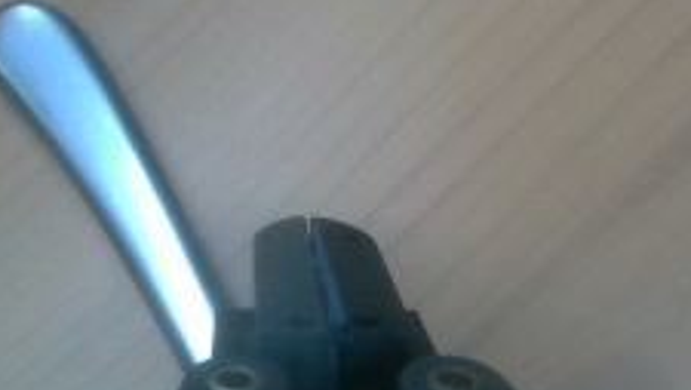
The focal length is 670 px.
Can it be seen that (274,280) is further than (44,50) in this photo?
No

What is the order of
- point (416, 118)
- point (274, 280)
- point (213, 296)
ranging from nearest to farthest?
1. point (274, 280)
2. point (213, 296)
3. point (416, 118)

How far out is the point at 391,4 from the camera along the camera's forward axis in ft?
0.438

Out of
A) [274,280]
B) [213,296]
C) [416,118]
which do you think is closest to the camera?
[274,280]

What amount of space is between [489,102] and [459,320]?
4.1 cm

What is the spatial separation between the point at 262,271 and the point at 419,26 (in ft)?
0.220

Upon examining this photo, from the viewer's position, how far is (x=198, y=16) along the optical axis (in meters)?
0.128

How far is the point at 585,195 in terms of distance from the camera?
0.127m

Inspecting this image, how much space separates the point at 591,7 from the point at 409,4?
0.035 meters

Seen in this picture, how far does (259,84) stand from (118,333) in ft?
0.172

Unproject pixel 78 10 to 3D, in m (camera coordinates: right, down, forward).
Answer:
(-0.052, -0.036, 0.125)

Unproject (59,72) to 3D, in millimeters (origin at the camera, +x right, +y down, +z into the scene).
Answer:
(-53, -23, 118)

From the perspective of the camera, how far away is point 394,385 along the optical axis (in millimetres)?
79

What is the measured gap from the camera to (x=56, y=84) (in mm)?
118

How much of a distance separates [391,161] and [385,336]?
0.051 metres

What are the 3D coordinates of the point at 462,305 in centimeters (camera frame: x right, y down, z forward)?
(2.0, 1.9, 11.9)

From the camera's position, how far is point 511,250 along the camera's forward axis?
0.402 ft

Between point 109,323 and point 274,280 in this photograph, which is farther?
point 109,323

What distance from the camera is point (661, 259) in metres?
0.125

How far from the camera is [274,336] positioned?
0.249 feet

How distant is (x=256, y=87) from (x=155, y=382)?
0.186 feet

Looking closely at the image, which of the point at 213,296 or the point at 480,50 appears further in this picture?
the point at 480,50

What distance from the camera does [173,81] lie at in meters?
0.124
